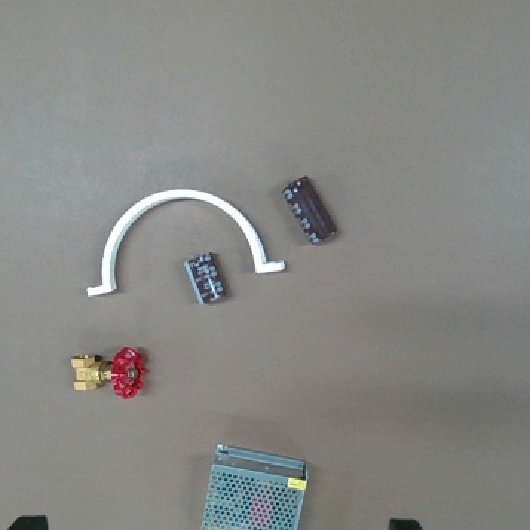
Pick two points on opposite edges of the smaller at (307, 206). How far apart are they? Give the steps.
True size ≈ 6.3 cm
Opposite edges: (294, 183), (326, 239)
Apparent size = √((326 - 294)² + (239 - 183)²) = 64 px
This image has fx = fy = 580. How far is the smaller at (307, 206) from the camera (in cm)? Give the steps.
Distance from the camera = focal length · true size / apparent size = 580 · 6.3 / 64 = 57.1 cm
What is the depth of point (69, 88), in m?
0.568
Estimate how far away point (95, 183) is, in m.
0.583
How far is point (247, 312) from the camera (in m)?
0.597
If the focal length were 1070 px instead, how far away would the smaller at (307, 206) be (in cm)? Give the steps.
Distance from the camera = focal length · true size / apparent size = 1070 · 6.3 / 64 = 105.3 cm
